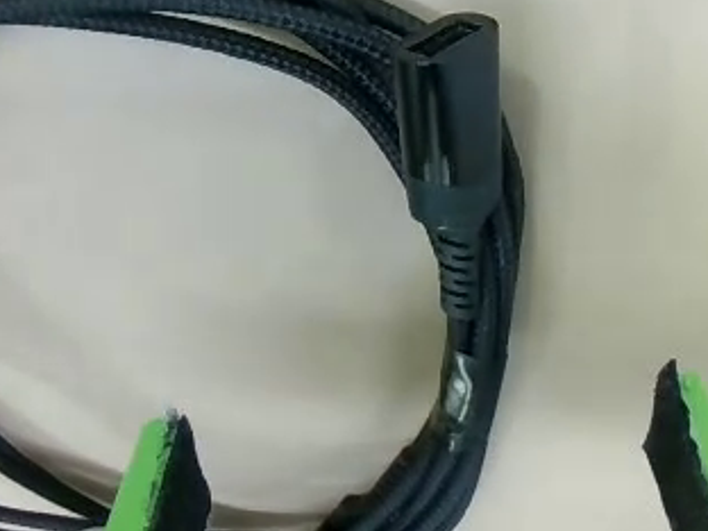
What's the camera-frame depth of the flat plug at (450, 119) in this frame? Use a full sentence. The distance between the lens and the flat plug at (450, 119) is 119 millimetres.
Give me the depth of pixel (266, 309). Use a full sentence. The camera depth at pixel (266, 309) is 174 millimetres.
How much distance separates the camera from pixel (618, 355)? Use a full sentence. In this image, the depth of pixel (618, 355) is roughly 176 millimetres.
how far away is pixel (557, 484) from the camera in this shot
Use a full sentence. Looking through the camera, pixel (557, 484) is about 198 millimetres away.
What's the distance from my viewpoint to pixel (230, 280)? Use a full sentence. From the viewpoint of this photo, pixel (230, 280) is 170 millimetres away.
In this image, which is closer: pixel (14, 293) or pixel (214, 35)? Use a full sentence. Between pixel (14, 293) and pixel (214, 35), the one more in the foreground is pixel (214, 35).
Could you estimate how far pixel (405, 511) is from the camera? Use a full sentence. Pixel (405, 511) is at a depth of 184 millimetres.
